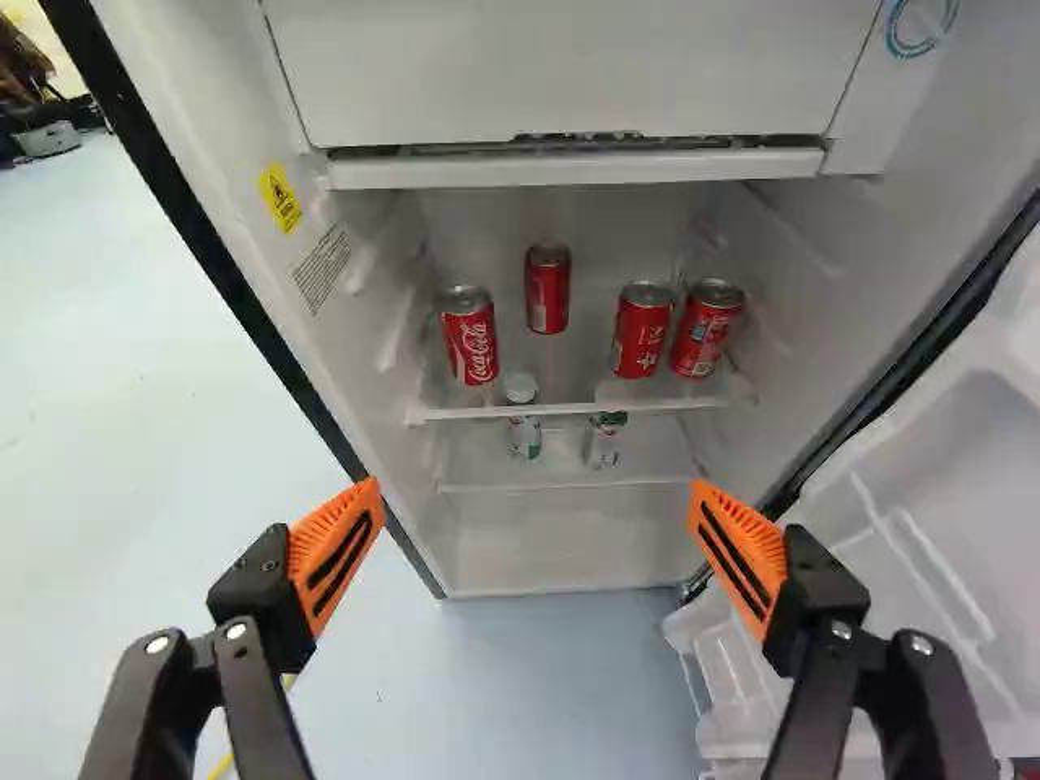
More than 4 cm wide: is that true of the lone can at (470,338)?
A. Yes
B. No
A.
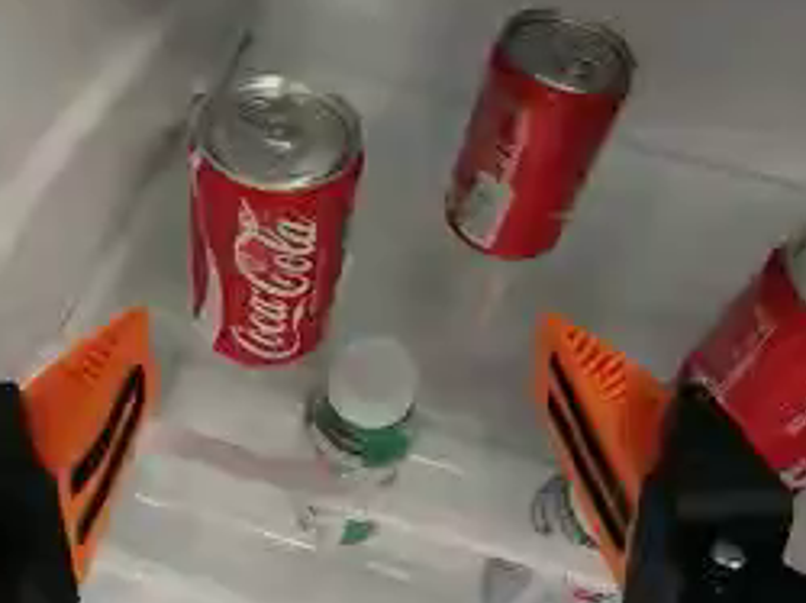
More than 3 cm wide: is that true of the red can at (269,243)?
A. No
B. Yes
B.
